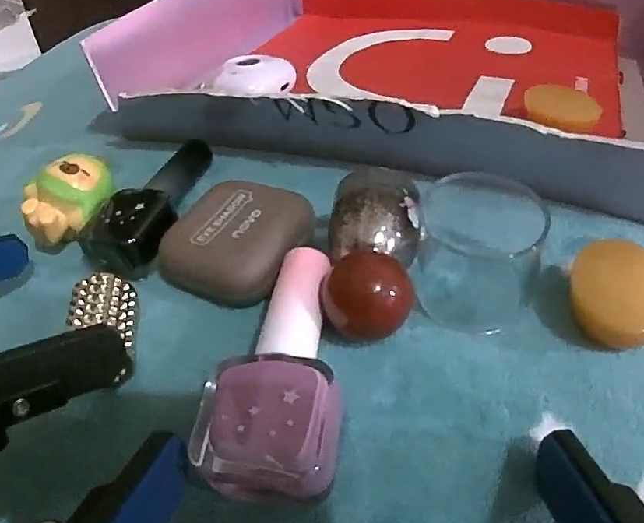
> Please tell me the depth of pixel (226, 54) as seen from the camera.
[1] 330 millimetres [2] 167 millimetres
[1] 330 millimetres
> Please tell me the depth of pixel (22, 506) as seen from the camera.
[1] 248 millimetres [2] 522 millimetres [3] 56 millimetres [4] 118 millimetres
[4] 118 millimetres
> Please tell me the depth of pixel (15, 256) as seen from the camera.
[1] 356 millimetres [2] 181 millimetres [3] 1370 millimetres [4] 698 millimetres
[2] 181 millimetres
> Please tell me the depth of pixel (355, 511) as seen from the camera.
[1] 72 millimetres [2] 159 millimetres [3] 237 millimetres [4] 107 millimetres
[4] 107 millimetres
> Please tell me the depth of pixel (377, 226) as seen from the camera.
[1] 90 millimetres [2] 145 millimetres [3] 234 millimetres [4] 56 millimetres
[2] 145 millimetres
